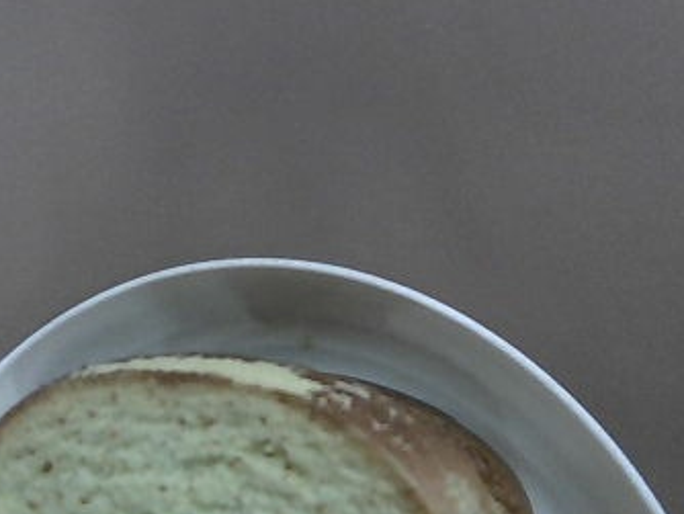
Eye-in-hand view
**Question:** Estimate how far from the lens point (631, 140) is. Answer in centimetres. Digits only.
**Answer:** 21.5

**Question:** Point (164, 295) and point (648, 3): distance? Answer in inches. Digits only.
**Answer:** 5.2

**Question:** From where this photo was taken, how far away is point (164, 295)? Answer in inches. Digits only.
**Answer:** 8.9

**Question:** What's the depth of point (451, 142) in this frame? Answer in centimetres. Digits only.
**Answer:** 22.8

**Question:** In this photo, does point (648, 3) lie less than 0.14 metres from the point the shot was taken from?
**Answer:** No.

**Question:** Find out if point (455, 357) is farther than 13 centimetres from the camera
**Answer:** Yes.

